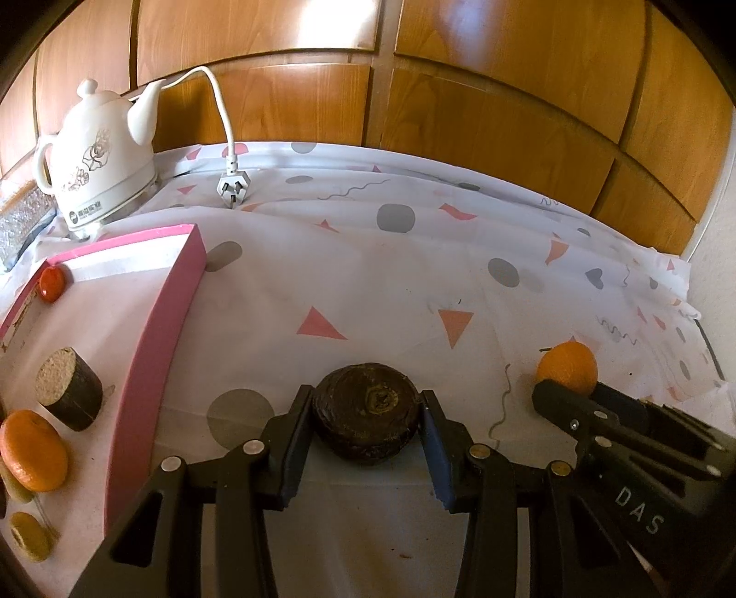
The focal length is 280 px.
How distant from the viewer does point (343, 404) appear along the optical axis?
0.100 meters

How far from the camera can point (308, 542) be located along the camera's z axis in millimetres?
77

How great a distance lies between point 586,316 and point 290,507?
10.11 inches

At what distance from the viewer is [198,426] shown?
0.320 feet

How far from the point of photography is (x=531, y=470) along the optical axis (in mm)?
67

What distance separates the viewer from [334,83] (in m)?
0.252

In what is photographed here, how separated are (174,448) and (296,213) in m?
0.186

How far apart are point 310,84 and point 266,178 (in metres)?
0.138

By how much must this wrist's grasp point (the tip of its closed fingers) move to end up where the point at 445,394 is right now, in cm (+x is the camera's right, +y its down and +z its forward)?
(3.9, 0.1, 0.0)

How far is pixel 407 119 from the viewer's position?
0.934ft

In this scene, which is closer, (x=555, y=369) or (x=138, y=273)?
(x=555, y=369)

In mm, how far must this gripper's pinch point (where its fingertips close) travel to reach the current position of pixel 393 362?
22

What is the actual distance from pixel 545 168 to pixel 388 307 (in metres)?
0.350

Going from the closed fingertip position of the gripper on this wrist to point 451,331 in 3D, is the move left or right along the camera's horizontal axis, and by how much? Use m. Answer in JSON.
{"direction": "right", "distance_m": 0.050}

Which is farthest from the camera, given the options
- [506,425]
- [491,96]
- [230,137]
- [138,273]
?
[491,96]

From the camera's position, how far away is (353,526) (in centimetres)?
8.4

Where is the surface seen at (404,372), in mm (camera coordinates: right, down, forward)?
(19, 26, 136)

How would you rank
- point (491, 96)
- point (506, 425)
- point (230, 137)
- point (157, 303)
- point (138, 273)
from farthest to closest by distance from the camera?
1. point (491, 96)
2. point (230, 137)
3. point (138, 273)
4. point (506, 425)
5. point (157, 303)

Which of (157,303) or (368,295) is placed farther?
(368,295)

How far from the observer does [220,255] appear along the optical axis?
0.168m

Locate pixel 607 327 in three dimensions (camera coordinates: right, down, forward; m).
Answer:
(0.221, 0.007, 0.188)

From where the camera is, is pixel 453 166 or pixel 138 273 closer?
pixel 138 273

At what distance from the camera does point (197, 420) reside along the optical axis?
3.91 inches

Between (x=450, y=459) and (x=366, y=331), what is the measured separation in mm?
88

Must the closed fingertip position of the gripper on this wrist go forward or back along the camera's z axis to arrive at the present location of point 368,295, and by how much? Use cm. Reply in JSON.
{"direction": "forward", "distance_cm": 3.7}

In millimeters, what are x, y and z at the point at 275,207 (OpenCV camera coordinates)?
(-74, -92, 210)

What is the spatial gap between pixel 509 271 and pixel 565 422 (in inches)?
5.69
